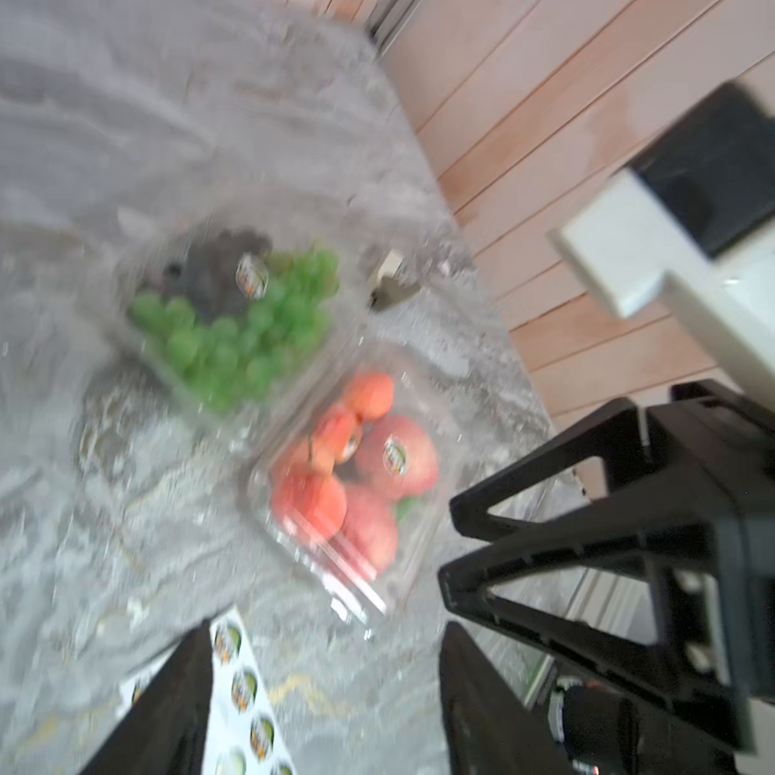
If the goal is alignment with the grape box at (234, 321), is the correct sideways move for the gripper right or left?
Left

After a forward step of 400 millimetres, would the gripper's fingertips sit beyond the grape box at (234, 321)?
Yes

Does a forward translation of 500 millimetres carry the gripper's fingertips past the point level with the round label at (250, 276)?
Yes

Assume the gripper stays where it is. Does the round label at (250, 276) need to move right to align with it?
Yes

